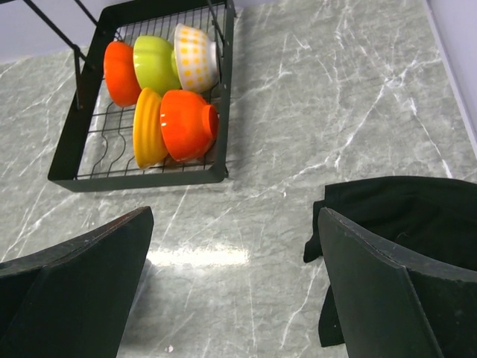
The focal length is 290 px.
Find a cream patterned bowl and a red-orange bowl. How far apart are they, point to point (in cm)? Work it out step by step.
Cream patterned bowl: at (194, 50), depth ≈ 44.4 cm
Red-orange bowl: at (120, 74), depth ≈ 48.3 cm
Difference in the image plane ≈ 13.3 cm
Depth difference = 48.3 - 44.4 = 3.9 cm
Total distance = √(difference in the image plane² + depth difference²) = √(13.3² + 3.9²) = 13.9 cm
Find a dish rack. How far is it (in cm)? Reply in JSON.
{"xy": [93, 159], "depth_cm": 53.8}
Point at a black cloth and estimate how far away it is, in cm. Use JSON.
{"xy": [416, 212], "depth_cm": 36.4}
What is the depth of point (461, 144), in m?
0.40
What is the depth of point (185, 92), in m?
0.43
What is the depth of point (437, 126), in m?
0.42
